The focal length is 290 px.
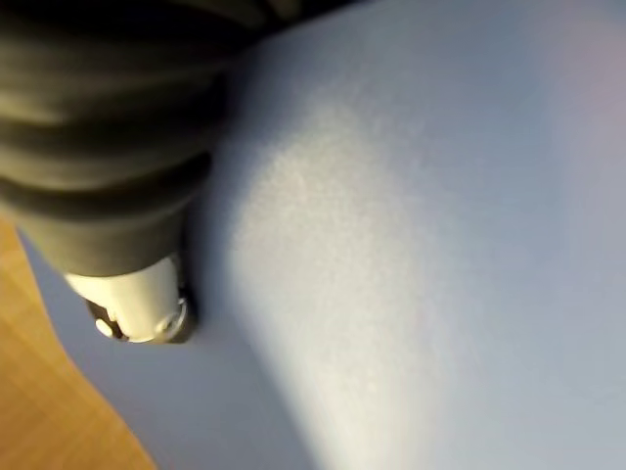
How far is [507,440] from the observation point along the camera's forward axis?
0.14 m

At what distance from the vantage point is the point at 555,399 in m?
0.12

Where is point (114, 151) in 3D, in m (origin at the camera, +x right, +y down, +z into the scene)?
(-0.054, -0.027, 0.085)

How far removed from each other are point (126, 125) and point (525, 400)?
0.18 m

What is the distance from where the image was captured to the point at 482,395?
136mm

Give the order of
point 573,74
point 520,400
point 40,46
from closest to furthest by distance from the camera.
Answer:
point 40,46 → point 573,74 → point 520,400

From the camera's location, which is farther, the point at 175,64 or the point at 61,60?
the point at 61,60

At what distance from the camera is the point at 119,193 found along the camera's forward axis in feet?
0.34

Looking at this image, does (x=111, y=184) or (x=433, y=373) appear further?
(x=433, y=373)

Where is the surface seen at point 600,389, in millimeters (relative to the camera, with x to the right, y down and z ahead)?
(115, 55, 112)

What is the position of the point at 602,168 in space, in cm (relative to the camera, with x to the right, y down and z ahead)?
(9.2, -2.4, 9.0)

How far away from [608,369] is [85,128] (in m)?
0.20

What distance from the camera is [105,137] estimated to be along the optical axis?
0.269 feet

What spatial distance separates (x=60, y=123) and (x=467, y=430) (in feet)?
0.69

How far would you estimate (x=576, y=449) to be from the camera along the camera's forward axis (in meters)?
0.12

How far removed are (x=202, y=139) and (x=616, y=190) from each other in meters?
0.13

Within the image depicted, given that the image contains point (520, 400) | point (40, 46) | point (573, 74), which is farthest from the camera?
point (520, 400)

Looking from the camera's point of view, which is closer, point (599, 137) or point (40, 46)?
point (40, 46)

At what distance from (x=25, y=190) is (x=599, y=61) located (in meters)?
0.17

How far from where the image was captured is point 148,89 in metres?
0.06

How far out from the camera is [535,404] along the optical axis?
126 mm

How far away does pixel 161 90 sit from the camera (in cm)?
6.9

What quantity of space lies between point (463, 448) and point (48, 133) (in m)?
0.22
